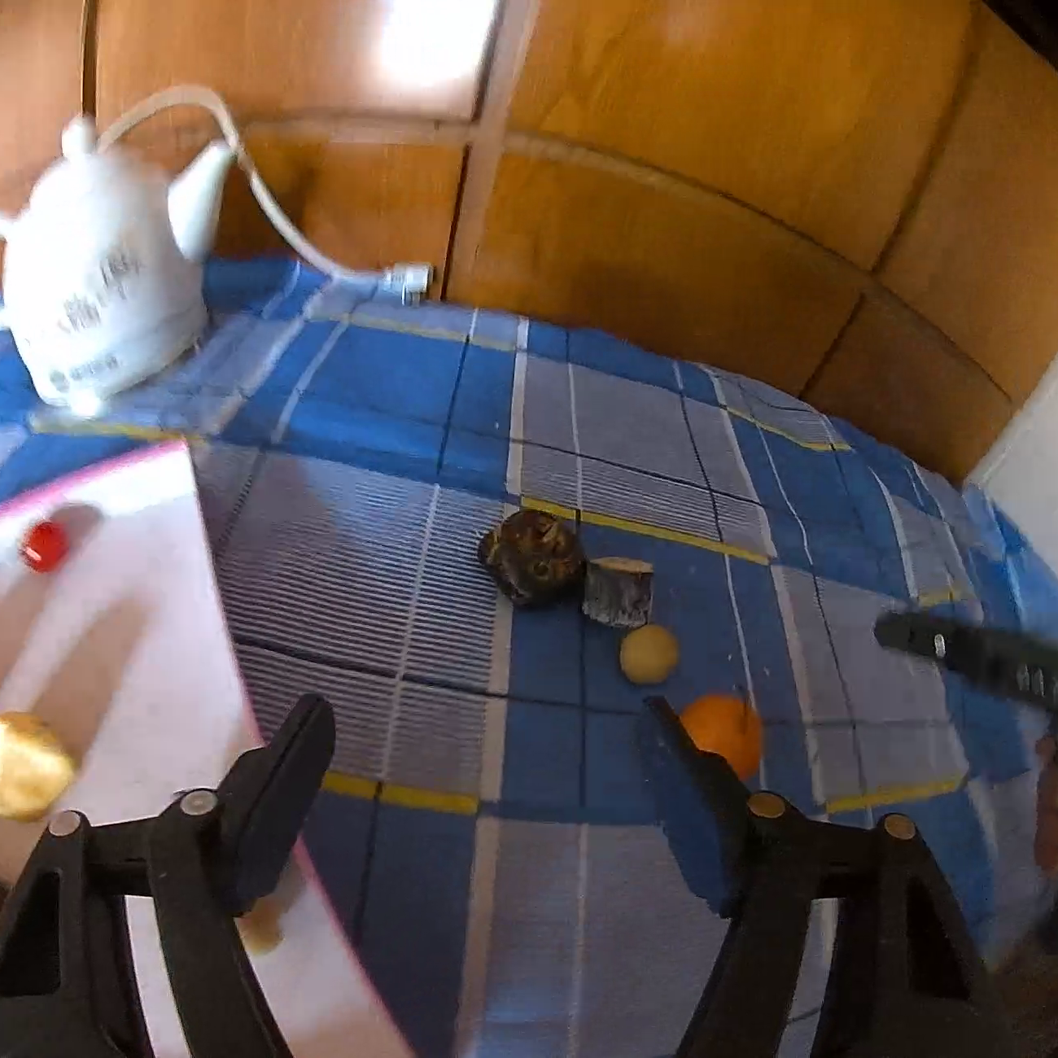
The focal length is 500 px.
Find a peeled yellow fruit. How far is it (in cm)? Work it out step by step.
Location: (650, 652)
Opposite edges: (649, 624), (649, 684)
Span in pixels = 684 − 624 = 60 px
Actual span ≈ 2.6 cm
Distance = focal length × actual span ÷ span in pixels = 500 × 2.6 ÷ 60 = 21.7 cm
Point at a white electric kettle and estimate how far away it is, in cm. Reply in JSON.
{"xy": [108, 244], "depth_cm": 18.1}
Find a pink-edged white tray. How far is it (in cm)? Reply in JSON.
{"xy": [117, 648], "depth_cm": 17.0}
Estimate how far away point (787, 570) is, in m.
0.280
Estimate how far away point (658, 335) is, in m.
0.417
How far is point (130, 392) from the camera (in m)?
0.259
